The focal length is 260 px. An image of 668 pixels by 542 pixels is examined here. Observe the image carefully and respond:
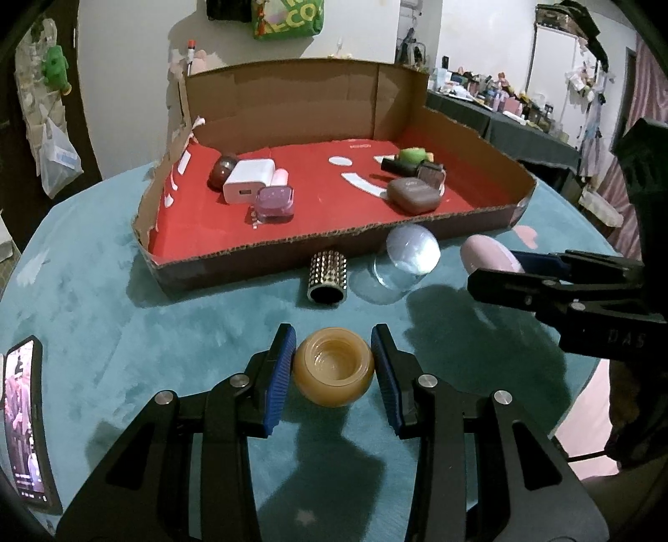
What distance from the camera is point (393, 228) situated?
0.172m

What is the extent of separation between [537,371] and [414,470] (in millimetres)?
117

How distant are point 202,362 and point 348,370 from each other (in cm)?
9.2

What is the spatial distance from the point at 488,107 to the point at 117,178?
60.91 inches

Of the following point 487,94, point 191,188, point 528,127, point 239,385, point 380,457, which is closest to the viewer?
point 239,385

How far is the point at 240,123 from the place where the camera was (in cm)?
31.2

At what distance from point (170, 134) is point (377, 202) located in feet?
4.414

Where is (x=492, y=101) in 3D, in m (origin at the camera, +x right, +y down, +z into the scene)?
(1.019, -1.043, 1.137)

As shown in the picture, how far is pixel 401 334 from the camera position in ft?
0.517

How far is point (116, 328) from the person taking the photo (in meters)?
0.140

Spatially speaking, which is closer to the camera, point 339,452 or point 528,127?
point 339,452

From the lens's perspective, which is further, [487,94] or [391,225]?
[487,94]

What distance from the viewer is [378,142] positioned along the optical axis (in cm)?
39.0

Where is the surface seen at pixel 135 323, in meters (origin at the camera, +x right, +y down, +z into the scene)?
(-0.144, 0.042, 0.145)

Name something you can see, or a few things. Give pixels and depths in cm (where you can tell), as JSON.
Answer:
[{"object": "big cardboard box", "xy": [317, 104], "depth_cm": 32.8}, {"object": "orange jar", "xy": [333, 372], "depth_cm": 10.1}, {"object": "brown case", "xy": [413, 195], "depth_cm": 23.8}, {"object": "blue worktop", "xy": [125, 334], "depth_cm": 13.8}, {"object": "white charger", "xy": [247, 180], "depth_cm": 22.9}, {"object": "clear ball", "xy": [411, 254]}]

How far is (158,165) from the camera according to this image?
0.174 metres

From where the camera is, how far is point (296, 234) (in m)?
0.215

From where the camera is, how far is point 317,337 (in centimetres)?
10.6
